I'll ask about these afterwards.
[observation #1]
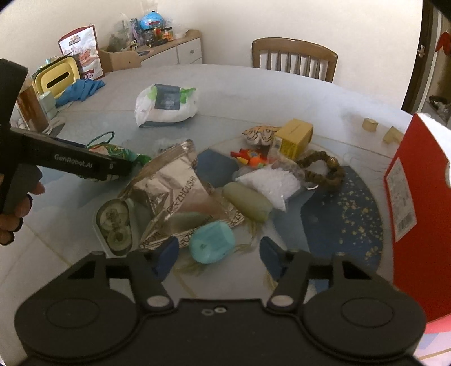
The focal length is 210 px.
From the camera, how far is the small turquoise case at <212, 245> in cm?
16.3 cm

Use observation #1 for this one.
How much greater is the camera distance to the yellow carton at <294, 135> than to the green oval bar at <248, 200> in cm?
3.2 cm

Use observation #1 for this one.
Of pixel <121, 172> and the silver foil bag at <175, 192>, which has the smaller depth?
the silver foil bag at <175, 192>

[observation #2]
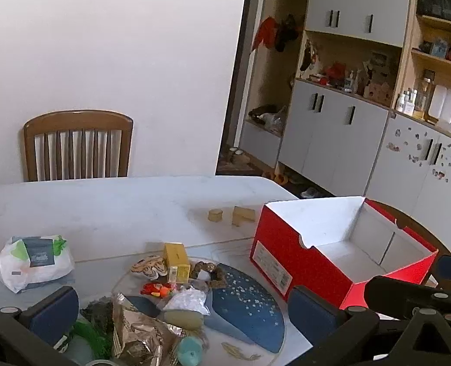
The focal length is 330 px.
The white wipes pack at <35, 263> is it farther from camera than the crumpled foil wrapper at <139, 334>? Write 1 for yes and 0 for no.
1

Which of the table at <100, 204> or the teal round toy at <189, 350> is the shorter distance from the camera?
the teal round toy

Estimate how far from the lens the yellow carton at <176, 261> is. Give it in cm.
45.9 cm

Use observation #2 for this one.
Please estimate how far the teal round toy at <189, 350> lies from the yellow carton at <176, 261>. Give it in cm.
15.3 cm

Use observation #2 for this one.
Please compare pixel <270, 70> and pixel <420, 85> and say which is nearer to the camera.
pixel <420, 85>

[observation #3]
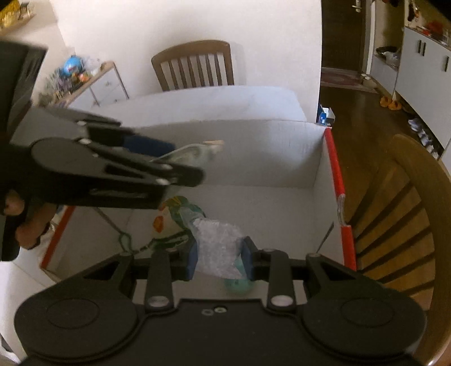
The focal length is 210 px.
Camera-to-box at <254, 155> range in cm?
25.7 cm

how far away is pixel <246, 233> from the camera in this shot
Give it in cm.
25.9 cm

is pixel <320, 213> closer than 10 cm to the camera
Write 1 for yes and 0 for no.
0

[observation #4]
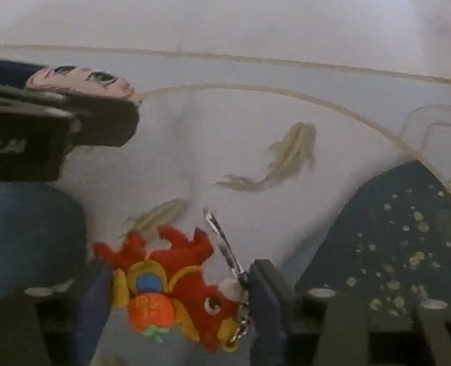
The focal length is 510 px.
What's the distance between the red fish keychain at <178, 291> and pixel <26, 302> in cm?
6.4 cm

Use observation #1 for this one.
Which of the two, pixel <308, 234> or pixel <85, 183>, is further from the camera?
pixel <85, 183>

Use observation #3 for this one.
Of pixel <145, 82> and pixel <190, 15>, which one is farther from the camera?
pixel <145, 82>

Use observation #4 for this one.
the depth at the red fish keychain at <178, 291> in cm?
14.8 cm

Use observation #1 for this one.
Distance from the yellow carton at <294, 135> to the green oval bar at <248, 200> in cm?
10.0 cm

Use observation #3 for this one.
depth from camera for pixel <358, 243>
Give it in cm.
52.3 cm

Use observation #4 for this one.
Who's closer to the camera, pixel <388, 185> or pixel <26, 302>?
pixel <26, 302>

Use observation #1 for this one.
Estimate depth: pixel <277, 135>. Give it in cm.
22.5 cm

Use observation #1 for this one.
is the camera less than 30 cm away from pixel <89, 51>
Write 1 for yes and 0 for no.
0

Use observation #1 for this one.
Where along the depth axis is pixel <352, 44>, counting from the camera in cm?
75.0 cm

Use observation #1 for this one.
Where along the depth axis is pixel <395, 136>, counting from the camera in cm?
28.1 cm

